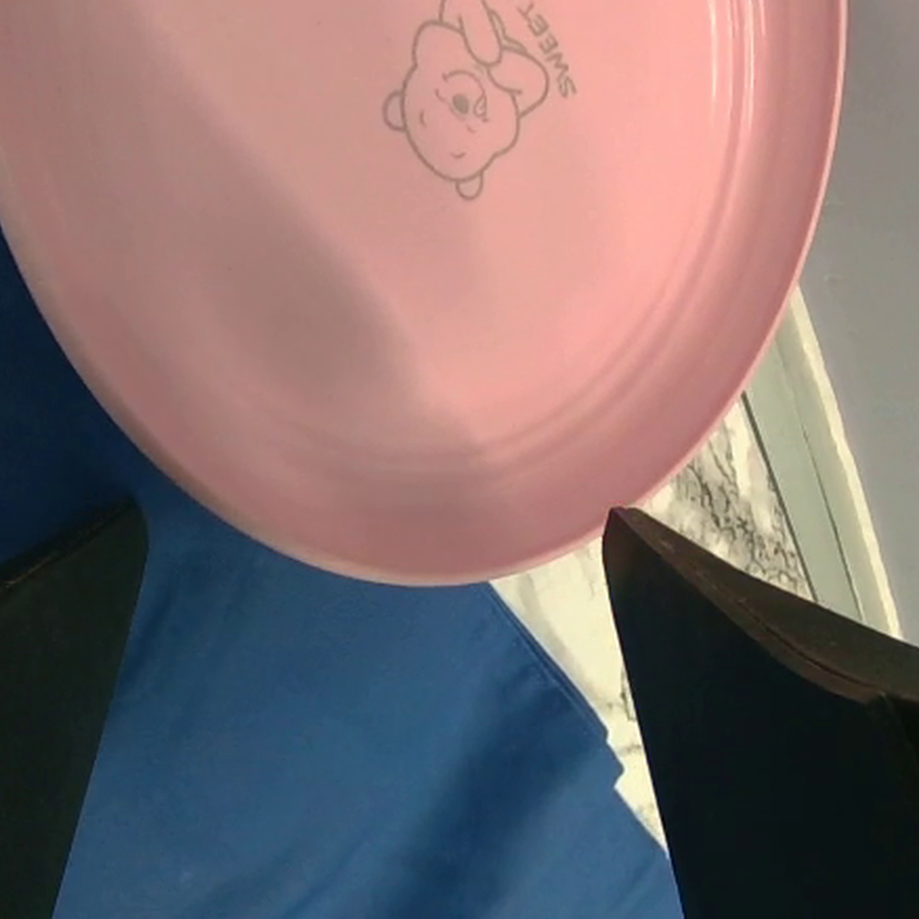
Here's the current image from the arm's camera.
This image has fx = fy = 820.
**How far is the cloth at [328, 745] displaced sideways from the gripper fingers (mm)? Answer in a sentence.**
Lining my fingers up with the cloth takes a sideways move of 12 millimeters left.

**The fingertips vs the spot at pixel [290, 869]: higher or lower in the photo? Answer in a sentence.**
The fingertips are higher in the photo.

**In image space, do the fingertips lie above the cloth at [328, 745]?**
Yes.

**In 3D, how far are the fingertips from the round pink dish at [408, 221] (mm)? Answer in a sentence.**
The distance from the fingertips to the round pink dish is 64 millimeters.

